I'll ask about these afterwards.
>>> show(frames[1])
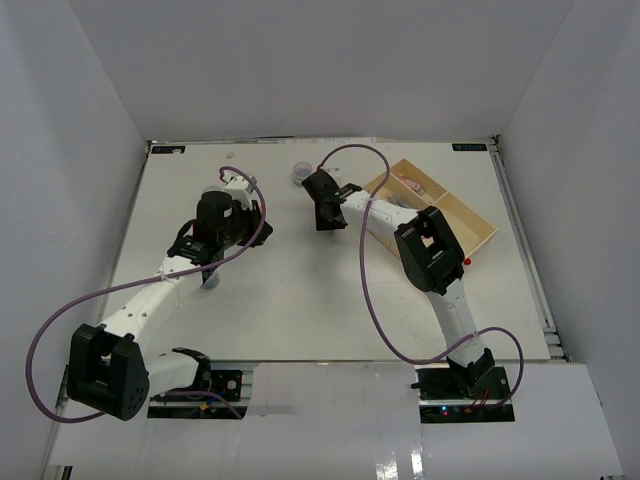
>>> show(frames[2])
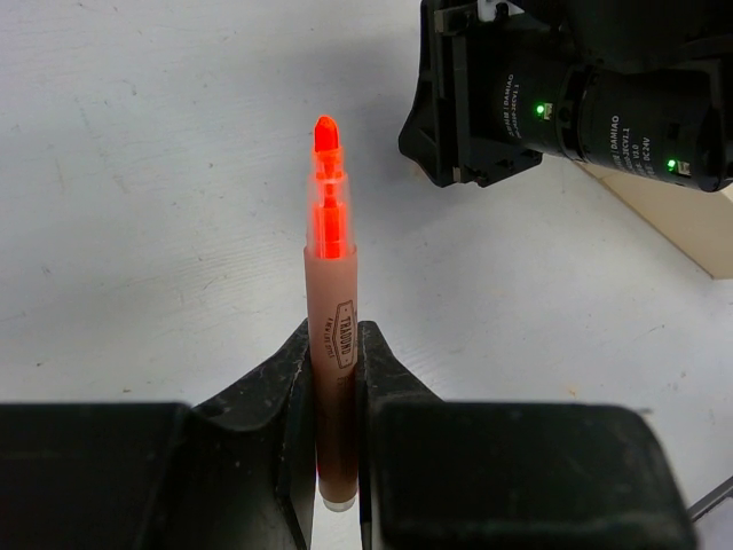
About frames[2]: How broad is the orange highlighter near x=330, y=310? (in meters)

0.011

